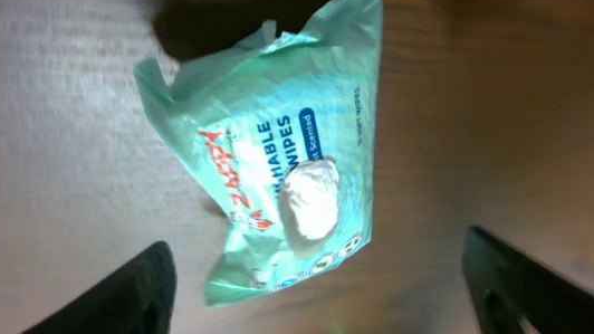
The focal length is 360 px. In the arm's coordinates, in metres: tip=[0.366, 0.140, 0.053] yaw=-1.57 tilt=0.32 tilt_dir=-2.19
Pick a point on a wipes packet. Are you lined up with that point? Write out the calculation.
Wipes packet: pixel (279, 133)
Going straight down, the gripper lands at: (289, 204)
Error right in the picture ≈ -0.002 m
Error up in the picture ≈ 0.024 m
Picture right, in the arm's axes = (cos(yaw), sin(yaw)) = (cos(-1.57), sin(-1.57)) = (0.001, -1.000)
Picture up, in the arm's axes = (-sin(yaw), cos(yaw)) = (1.000, 0.001)
Move = error right · picture right + error up · picture up = -0.002 · (0.001, -1.000) + 0.024 · (1.000, 0.001) = (0.024, 0.002) m
Goal = tip + move = (0.366, 0.140) + (0.024, 0.002) = (0.390, 0.142) m
Length of the move = √(0.024² + 0.002²) = 0.024 m
Lined up (within 0.02 m)? 0.024 ≥ 0.02, so no
